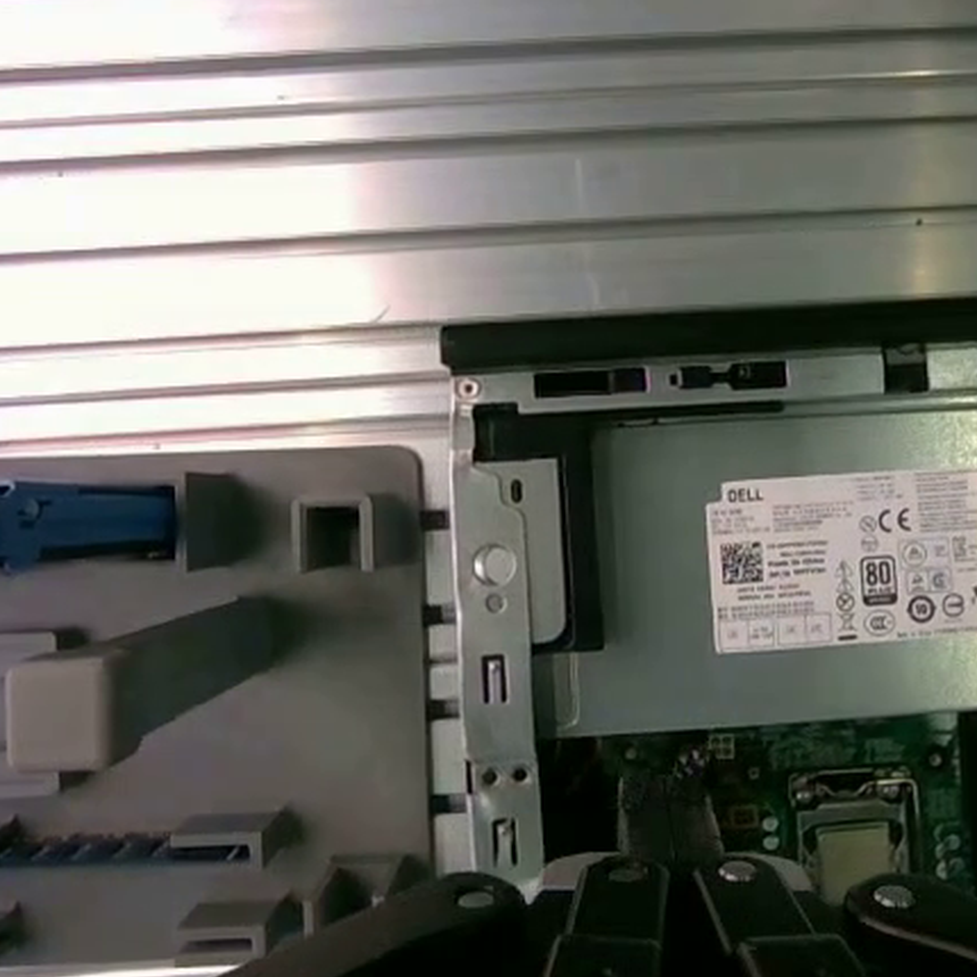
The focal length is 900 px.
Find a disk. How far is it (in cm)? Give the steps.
Pixel: (46, 521)
Edge pixels: (43, 482), (43, 562)
Size in the image = 562 − 482 = 80 px
True size ≈ 2.3 cm
Distance = focal length × true size / size in the image = 900 × 2.3 / 80 = 25.9 cm
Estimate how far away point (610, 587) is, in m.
0.22
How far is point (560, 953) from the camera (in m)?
0.09
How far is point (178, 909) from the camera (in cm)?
36.1
